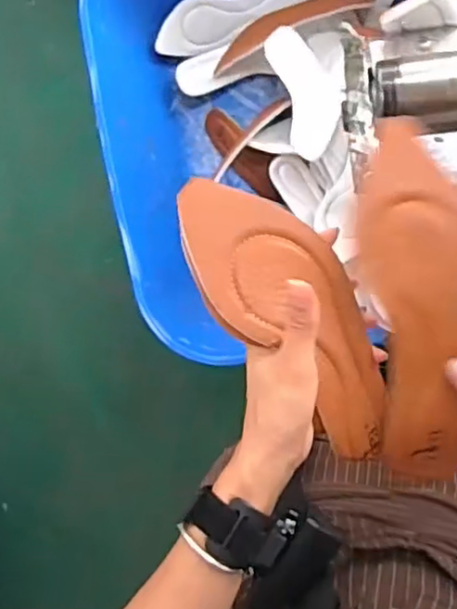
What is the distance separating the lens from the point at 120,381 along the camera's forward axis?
61.38 inches

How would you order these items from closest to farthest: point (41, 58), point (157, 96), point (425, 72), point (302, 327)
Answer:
point (302, 327) < point (425, 72) < point (157, 96) < point (41, 58)

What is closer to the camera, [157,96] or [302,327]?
[302,327]

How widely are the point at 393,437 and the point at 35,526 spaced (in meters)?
1.286

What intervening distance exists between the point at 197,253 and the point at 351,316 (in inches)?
4.24

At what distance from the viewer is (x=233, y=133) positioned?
3.166ft

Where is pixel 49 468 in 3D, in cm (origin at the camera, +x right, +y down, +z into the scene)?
(-41.0, 37.9, 151.5)

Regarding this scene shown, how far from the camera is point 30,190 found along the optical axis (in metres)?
1.505

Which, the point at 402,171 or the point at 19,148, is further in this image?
the point at 19,148

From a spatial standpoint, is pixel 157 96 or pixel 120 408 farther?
pixel 120 408

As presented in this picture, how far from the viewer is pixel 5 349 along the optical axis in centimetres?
151.6

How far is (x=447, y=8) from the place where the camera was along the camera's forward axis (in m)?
0.438

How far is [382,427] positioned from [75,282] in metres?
1.175

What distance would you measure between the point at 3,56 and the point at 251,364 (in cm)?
129.6

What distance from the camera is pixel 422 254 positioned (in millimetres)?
390

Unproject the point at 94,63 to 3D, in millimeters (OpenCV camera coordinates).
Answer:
(-169, -307, 847)

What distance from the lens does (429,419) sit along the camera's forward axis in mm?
414

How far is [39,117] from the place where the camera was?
1.474m

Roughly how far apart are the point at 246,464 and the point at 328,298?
0.376 ft

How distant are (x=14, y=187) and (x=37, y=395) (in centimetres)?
47.6

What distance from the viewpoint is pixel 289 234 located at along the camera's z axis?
0.394 meters

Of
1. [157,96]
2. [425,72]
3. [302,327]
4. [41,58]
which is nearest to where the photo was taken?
[302,327]

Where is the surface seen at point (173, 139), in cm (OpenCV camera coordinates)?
(-7.9, -24.3, 96.5)
